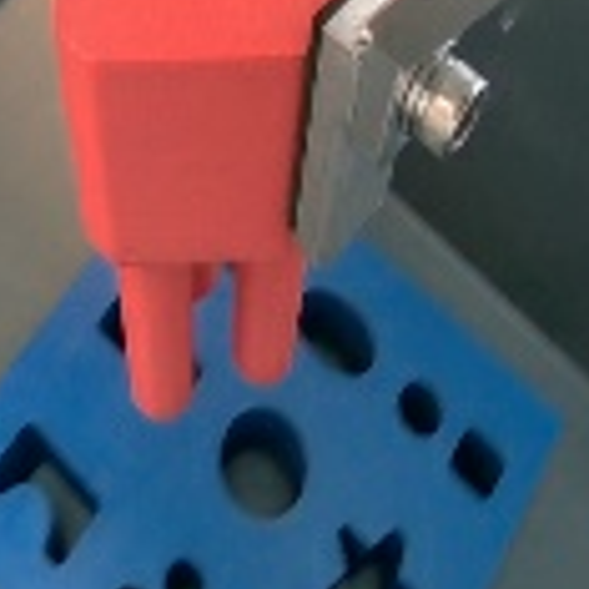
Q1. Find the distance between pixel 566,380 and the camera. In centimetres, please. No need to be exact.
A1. approximately 49 cm

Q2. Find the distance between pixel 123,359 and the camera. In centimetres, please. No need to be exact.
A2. approximately 40 cm

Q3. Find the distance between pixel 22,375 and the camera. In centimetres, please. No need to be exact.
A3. approximately 39 cm

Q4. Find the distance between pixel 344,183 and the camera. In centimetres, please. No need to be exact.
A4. approximately 12 cm

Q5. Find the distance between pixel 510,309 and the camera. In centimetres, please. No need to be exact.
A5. approximately 50 cm

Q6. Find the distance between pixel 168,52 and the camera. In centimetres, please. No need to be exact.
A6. approximately 11 cm

